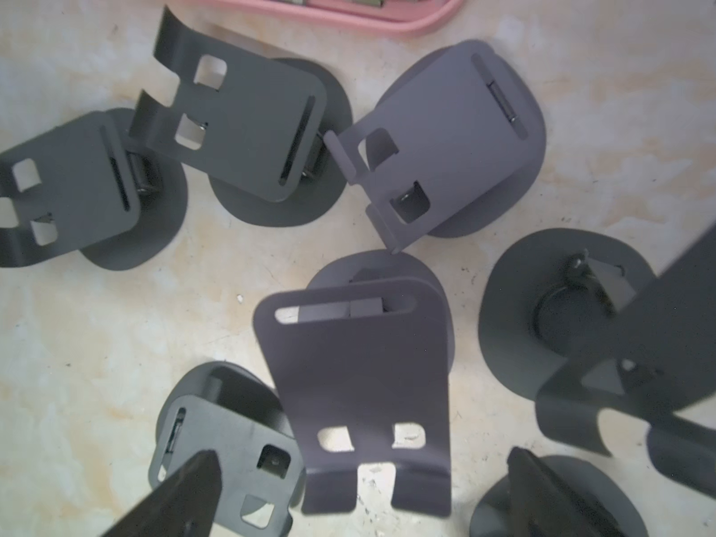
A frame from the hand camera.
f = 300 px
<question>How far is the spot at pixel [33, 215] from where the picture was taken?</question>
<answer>about 6.7 inches</answer>
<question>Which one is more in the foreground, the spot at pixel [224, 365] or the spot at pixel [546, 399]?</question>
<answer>the spot at pixel [546, 399]</answer>
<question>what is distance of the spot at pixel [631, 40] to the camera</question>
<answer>about 5.6 inches</answer>
